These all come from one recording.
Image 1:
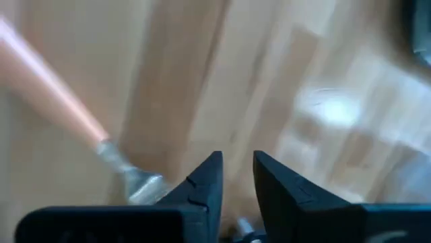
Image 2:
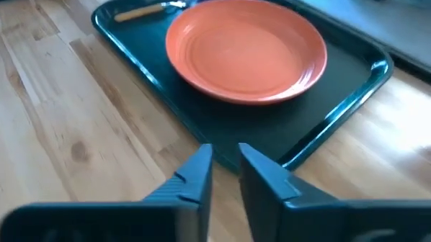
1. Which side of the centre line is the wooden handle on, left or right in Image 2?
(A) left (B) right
A
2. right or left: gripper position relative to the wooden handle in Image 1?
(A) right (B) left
A
